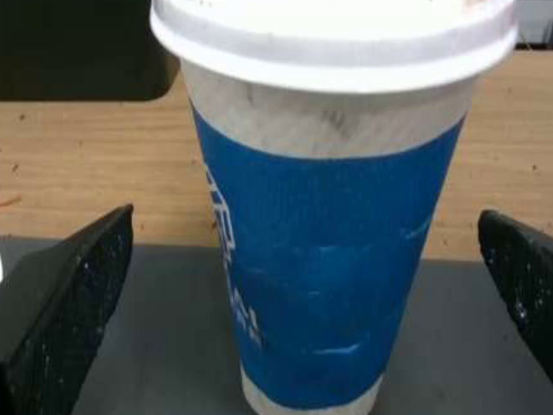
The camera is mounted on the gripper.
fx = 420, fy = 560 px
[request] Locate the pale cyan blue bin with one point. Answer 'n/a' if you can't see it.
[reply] n/a
[request] What's the depth of the point at x=365, y=384 in this frame?
[reply] Depth: 14.8 centimeters.
[request] What depth does the camera see the cup at x=323, y=174 at? Answer 'n/a' if you can't see it.
[reply] It's 9.7 centimeters away.
